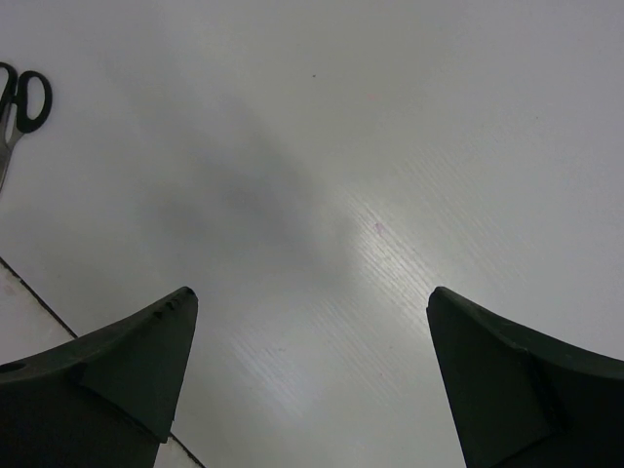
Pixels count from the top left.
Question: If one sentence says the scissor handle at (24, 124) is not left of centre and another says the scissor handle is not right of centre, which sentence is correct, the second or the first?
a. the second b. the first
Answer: a

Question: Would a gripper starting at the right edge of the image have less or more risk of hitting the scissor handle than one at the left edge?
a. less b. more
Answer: a

